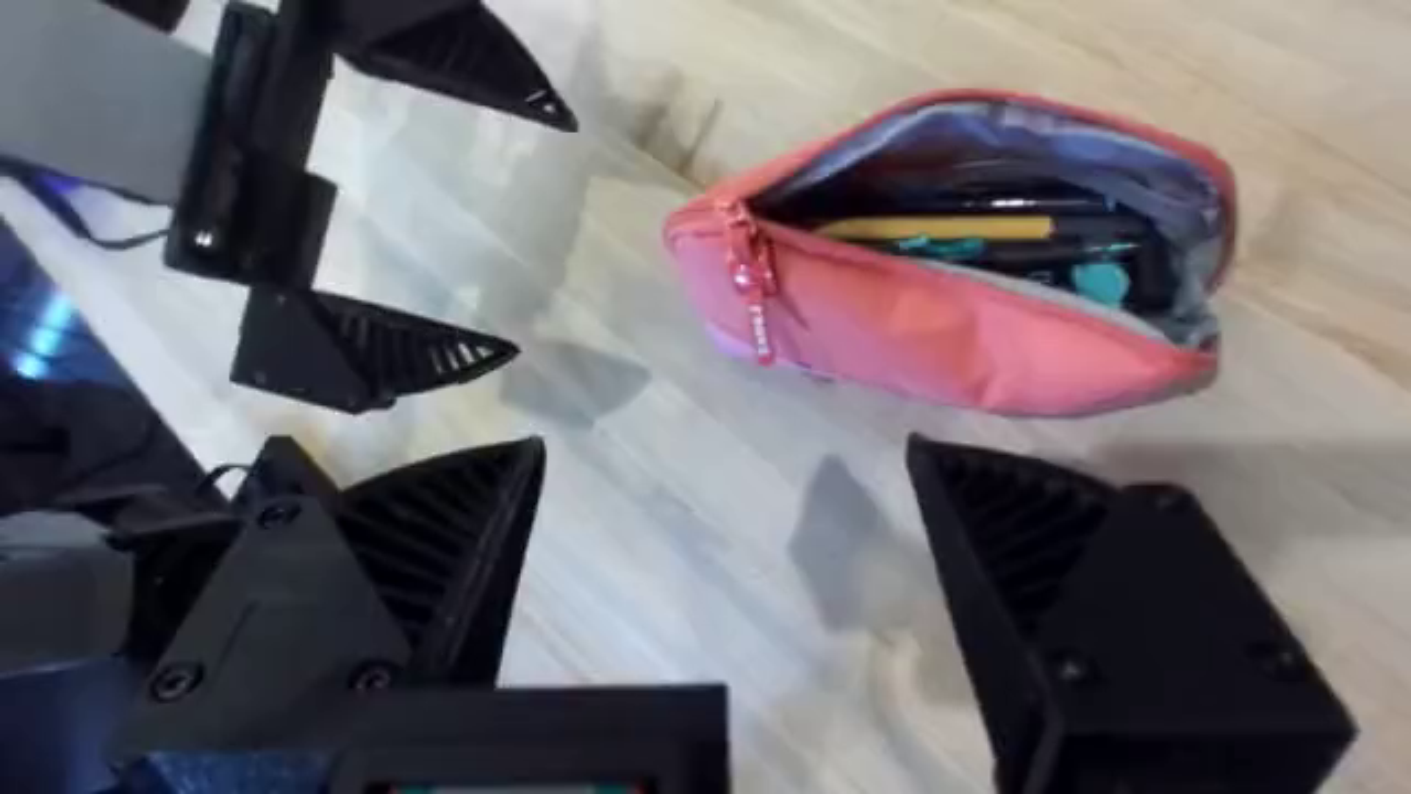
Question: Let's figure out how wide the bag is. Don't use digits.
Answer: Twelve centimetres

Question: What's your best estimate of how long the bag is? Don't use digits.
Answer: Twenty-two centimetres

